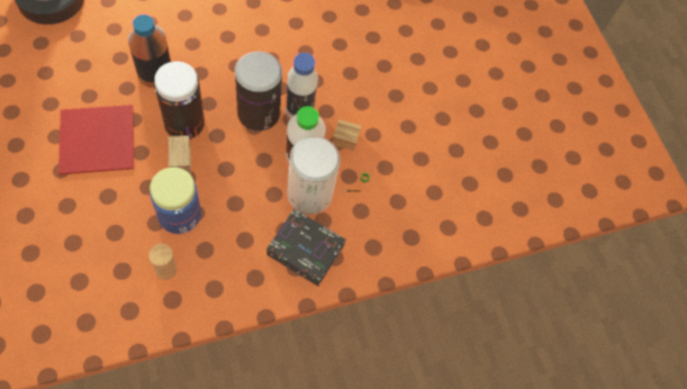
Question: From this vantage point, how far off is the tile located at column 96, row 139?
Answer: 103.7 centimetres

Question: Give the depth of the jar located at column 180, row 100 relative to the camera.
Answer: 95.5 centimetres

Question: Give me the depth of the can located at column 259, row 90.
Answer: 96.9 centimetres

Question: Depth of the spot at pixel column 615, row 79 from the viewer?
Answer: 118.4 centimetres

Question: Estimate the camera's range to the spot at pixel column 153, row 146.
Answer: 104.9 centimetres

Question: Estimate the distance between the camera and the block located at column 346, row 135.
Answer: 106.0 centimetres

Question: Looking at this photo, what's the depth of the spot at pixel column 242, row 60?
Answer: 98.2 centimetres

